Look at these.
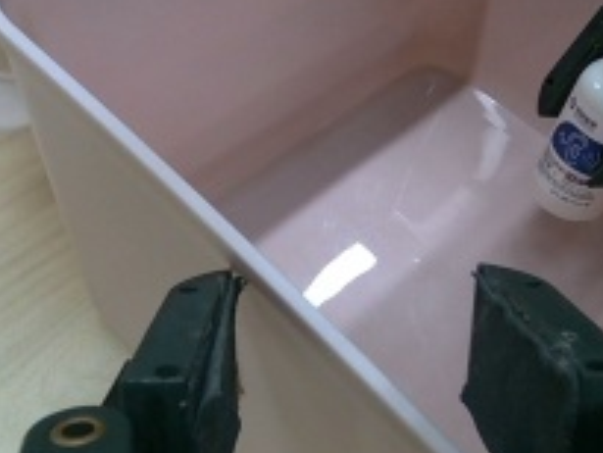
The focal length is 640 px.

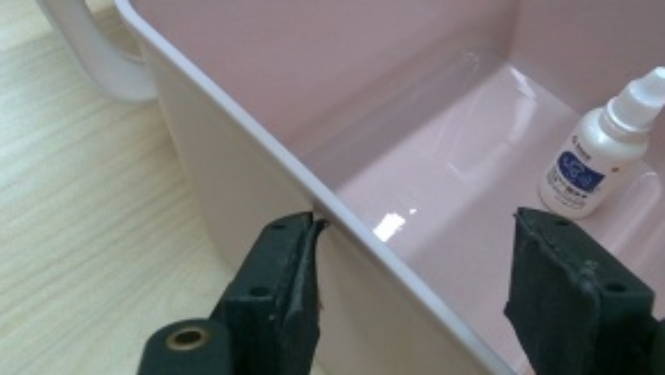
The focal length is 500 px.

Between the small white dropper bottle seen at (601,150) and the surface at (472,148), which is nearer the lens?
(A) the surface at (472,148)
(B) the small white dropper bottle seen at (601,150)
(B)
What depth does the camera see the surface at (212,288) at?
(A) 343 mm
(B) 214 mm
(B)
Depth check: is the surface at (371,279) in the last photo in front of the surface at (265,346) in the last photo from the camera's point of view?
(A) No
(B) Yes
(A)
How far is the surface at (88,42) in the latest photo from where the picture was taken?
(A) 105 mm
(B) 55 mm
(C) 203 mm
(C)
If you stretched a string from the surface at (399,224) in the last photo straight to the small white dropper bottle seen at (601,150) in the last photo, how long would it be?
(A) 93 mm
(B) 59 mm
(A)
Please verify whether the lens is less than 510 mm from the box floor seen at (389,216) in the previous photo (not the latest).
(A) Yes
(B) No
(A)
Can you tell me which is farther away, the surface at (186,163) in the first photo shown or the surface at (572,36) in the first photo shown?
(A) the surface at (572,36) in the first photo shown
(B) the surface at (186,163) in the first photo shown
(A)
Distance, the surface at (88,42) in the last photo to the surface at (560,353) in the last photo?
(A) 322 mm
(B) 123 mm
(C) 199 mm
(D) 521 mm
(C)
